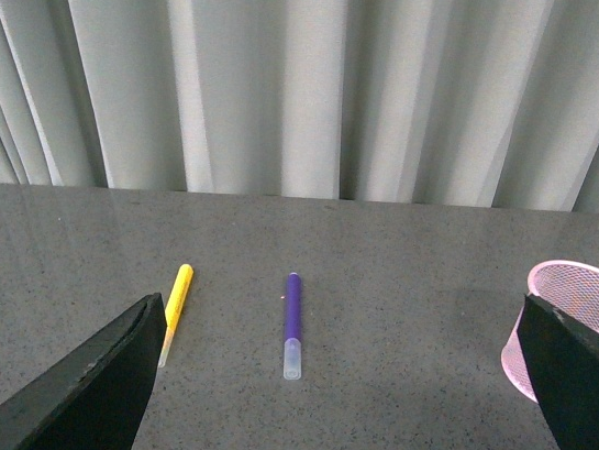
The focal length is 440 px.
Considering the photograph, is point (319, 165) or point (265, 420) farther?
point (319, 165)

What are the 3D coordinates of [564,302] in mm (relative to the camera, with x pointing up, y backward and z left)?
(-70, -396, -240)

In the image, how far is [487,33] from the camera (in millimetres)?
557

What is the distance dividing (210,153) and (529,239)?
1.525 feet

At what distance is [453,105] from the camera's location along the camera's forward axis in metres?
0.632

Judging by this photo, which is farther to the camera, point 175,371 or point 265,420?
point 175,371

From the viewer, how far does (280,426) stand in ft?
1.144

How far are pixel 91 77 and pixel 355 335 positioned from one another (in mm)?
464

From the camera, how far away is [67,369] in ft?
0.239

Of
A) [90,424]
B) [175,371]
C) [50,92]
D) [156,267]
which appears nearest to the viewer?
[90,424]

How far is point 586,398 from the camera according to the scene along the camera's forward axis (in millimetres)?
80

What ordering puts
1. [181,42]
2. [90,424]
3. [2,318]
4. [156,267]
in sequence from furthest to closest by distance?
[181,42] → [156,267] → [2,318] → [90,424]

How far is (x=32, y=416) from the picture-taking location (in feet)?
0.207

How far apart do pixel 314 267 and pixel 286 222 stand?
110mm

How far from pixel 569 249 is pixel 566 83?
8.90 inches

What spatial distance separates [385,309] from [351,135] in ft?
0.945

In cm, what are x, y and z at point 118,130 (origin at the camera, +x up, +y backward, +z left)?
(13.6, -62.4, 26.0)

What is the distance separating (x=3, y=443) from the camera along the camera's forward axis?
0.192 feet

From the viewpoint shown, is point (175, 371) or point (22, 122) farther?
point (22, 122)

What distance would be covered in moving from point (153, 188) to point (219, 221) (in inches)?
6.42

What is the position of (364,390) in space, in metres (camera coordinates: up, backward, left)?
(-0.143, -0.382, -0.056)

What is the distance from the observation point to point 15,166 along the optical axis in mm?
669

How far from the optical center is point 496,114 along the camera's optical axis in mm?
591
